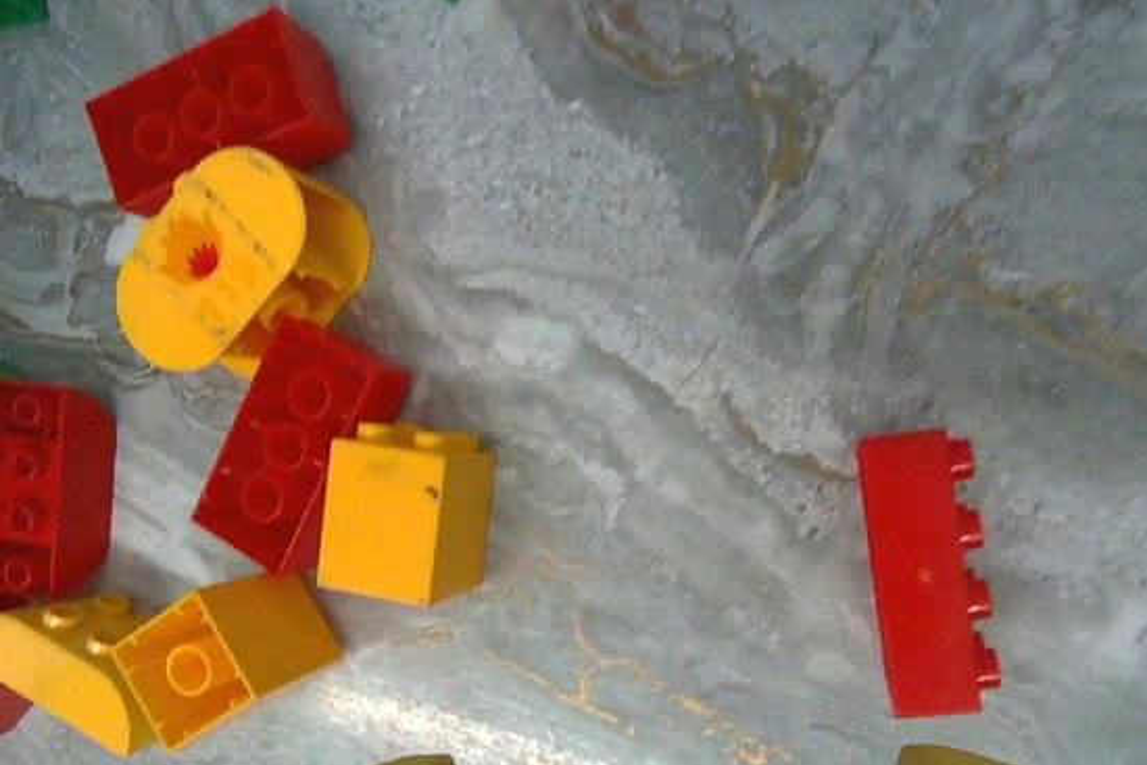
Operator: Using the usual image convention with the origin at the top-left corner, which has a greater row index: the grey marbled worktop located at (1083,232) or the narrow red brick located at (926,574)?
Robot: the narrow red brick
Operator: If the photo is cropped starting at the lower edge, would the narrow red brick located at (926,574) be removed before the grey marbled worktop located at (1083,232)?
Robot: yes
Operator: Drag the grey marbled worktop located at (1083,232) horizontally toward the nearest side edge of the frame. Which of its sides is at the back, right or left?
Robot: left
